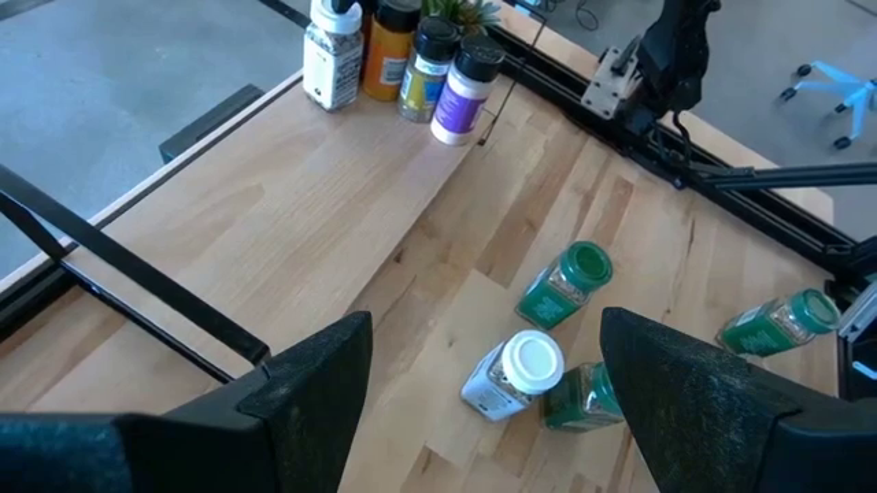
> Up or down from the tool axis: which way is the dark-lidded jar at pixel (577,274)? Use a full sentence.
To aim directly at the dark-lidded jar at pixel (577,274), the end effector must shift, in its own frame, down.
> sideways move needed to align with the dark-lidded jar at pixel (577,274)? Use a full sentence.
Compared with the fingertips, the dark-lidded jar at pixel (577,274) sits off to the side by 105 mm to the right.
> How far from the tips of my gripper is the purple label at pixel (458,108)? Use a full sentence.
Measured from the fingertips, the purple label at pixel (458,108) is 382 mm away.
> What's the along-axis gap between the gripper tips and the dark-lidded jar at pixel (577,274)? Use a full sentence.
Only counting the approach direction, the dark-lidded jar at pixel (577,274) is forward of the fingertip plane by 253 mm.
